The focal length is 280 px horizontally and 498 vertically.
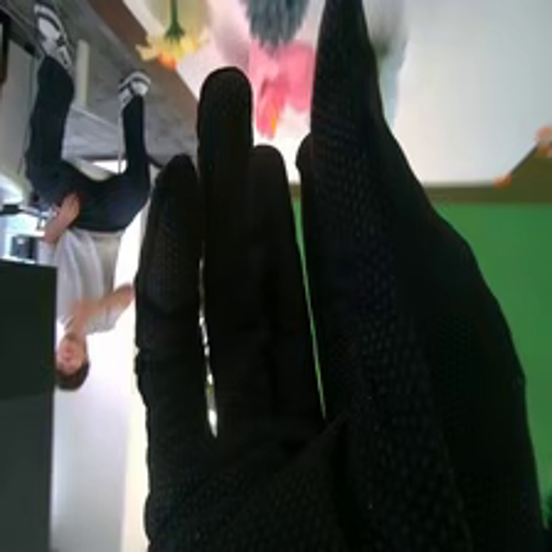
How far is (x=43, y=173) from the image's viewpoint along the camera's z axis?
62.11 inches

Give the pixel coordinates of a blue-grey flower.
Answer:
[277, 18]

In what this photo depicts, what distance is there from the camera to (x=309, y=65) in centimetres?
19.4

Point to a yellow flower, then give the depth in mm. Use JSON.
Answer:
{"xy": [173, 48], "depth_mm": 170}

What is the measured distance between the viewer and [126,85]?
73.10 inches

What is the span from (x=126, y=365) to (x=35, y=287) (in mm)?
2491

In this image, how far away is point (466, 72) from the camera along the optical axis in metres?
0.20

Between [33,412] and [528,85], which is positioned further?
[33,412]

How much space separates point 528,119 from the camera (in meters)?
0.23

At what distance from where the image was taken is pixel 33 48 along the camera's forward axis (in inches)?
68.52

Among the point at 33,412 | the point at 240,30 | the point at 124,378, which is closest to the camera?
the point at 240,30

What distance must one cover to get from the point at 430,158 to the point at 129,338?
304.9 cm

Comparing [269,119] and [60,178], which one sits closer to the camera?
[269,119]

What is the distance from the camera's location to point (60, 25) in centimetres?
152.2

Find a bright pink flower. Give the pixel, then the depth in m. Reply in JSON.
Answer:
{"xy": [282, 87], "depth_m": 0.199}

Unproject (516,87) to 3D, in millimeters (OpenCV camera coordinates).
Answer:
(172, -76, 200)

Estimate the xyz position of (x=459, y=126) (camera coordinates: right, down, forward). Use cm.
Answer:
(16.0, -7.3, 24.5)

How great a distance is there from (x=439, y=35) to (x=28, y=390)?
0.75m

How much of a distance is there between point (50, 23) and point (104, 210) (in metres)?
0.61

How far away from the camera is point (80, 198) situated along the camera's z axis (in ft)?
5.46
